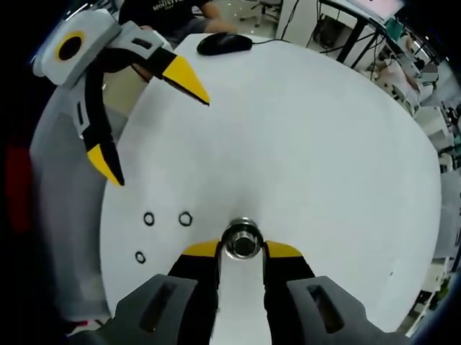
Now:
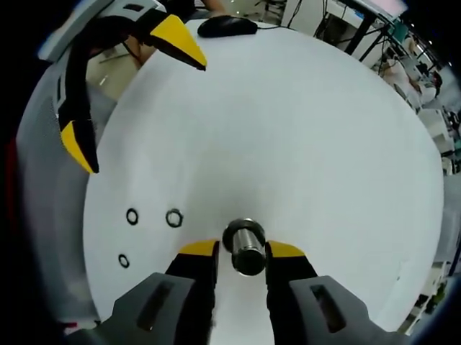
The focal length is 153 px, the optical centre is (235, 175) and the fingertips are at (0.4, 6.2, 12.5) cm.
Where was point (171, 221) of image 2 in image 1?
[183, 221]
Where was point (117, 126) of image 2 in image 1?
[130, 141]
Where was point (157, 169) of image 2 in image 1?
[169, 178]
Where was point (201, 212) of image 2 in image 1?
[207, 213]
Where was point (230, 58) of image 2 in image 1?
[229, 76]
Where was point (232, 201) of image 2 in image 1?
[234, 203]
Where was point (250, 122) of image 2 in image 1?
[247, 136]
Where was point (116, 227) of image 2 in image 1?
[134, 228]
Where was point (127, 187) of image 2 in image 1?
[142, 194]
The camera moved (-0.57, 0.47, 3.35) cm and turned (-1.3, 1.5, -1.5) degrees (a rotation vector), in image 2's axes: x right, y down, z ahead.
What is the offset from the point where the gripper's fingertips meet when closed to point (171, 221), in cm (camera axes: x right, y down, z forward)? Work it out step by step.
Same point in image 1: (183, 221)
Lens distortion: small
Without the rotation = (183, 221) rotated by (1.3, -1.5, 1.5) degrees = (178, 216)
Shift in x = 178 - 171 = 7 px, too small to triangulate
Depth ≈ 13.6 cm
Right of the camera ≈ -6.3 cm
Down from the camera ≈ 4.5 cm
Offset = (right, down, depth) - fingertips = (-6.3, 4.5, 13.6) - (0.4, 6.2, 12.5) = (-6.7, -1.7, 1.1) cm
Is that point where the fingertips would close? no
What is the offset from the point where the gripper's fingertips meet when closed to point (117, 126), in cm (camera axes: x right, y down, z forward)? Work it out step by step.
Same point in image 1: (130, 141)
Lens distortion: too large to triangulate
Depth ≈ 15.5 cm
Right of the camera ≈ -16.1 cm
Down from the camera ≈ -6.8 cm
Offset = (right, down, depth) - fingertips = (-16.1, -6.8, 15.5) - (0.4, 6.2, 12.5) = (-16.5, -13.0, 3.0) cm
Is that point where the fingertips would close? no
